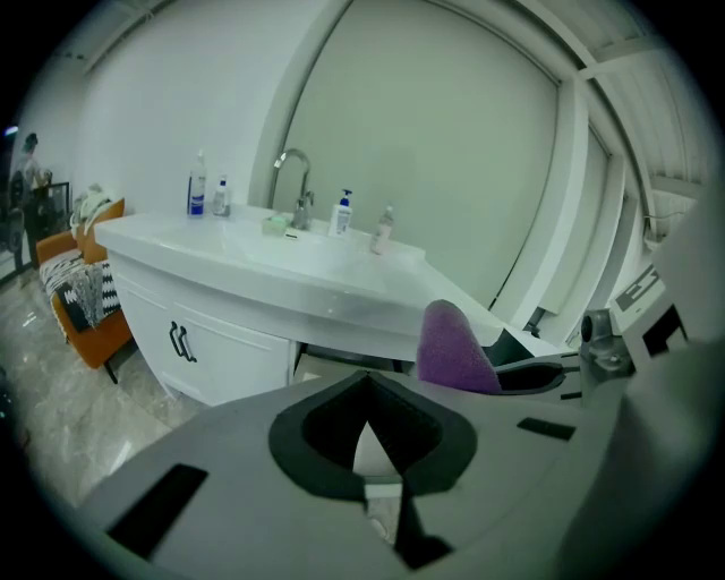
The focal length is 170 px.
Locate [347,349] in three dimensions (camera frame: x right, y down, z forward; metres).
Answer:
(-0.031, 0.111, 0.303)

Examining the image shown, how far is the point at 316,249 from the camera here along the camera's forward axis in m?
0.536

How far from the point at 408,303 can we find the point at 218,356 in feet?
1.427

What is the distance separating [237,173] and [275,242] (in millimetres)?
387

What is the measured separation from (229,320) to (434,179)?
960 mm

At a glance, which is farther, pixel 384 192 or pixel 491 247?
pixel 491 247

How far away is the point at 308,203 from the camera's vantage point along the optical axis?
0.524 meters

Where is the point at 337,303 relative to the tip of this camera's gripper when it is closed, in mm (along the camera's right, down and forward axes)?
(-43, -35, 108)

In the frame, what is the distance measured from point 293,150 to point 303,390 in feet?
1.926

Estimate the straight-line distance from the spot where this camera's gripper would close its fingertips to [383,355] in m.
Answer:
0.217

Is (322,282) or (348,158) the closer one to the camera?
(322,282)

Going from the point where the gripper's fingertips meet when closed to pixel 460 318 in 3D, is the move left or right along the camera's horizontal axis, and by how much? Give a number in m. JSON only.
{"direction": "right", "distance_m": 0.087}

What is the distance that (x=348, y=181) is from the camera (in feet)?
2.368

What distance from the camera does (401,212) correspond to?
0.791m

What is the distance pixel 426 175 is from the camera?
71.5 centimetres

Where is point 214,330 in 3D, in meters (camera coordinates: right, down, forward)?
(-0.306, 0.084, 0.280)

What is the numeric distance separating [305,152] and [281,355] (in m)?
0.850

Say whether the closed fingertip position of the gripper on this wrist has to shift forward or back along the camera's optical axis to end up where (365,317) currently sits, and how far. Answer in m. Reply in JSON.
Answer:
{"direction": "forward", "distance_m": 0.118}

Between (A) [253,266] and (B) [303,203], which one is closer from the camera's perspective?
(A) [253,266]

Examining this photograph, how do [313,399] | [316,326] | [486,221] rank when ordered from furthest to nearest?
1. [486,221]
2. [316,326]
3. [313,399]

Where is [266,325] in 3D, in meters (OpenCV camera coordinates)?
(-0.173, 0.065, 0.276)

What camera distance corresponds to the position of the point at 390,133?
62.6cm

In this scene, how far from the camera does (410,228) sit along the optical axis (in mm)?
826

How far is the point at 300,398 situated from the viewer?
0.215ft

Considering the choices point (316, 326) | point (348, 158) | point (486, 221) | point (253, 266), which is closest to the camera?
point (253, 266)

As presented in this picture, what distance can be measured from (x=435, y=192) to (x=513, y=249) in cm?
67.3

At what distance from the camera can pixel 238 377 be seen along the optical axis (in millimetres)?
347
